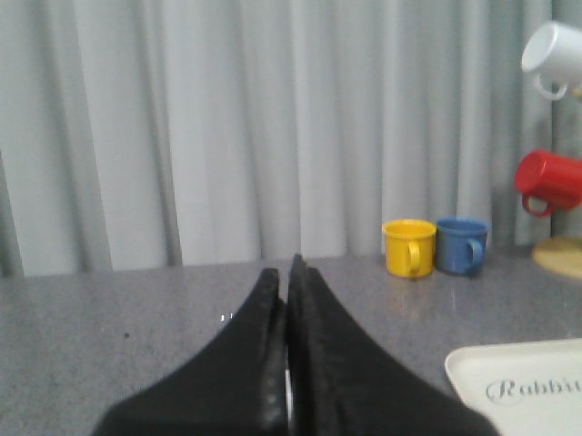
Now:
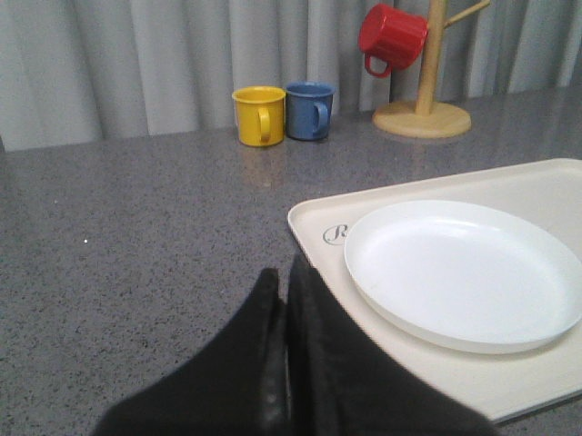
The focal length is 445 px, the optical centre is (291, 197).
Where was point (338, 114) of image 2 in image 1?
[492, 247]
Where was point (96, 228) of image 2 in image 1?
hidden
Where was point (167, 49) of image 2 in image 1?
[325, 184]
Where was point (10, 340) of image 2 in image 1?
out of view
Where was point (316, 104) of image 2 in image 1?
[469, 241]
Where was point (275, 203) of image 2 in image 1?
[429, 344]
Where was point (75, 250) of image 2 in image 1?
hidden
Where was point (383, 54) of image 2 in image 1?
[543, 195]
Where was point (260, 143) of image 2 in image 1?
[409, 274]
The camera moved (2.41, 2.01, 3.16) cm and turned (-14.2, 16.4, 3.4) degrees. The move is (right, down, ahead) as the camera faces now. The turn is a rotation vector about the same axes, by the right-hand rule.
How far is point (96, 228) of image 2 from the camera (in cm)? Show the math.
Same point in image 1: hidden, so can't triangulate
Estimated depth ≈ 44.9 cm
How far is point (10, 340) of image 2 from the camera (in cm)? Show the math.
Same point in image 1: out of view, so can't triangulate
Estimated depth ≈ 31.7 cm
